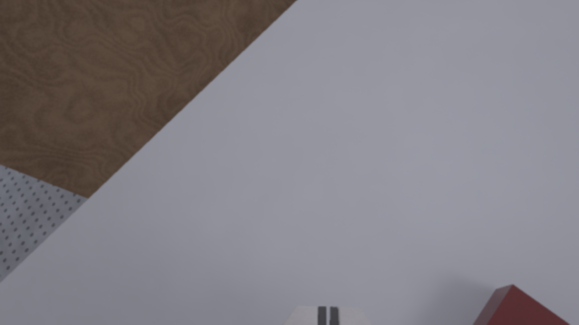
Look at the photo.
In the gripper's forward direction, the gap from the tips to point column 320, row 91 measures 12.6 centimeters.
The forward offset of point column 389, row 24 from the gripper's fingertips along the gripper's pointing direction is 14.9 centimeters.
For a straight-on approach to point column 518, row 190, shift the end effector 9.0 centimeters to the right and 1.8 centimeters up.
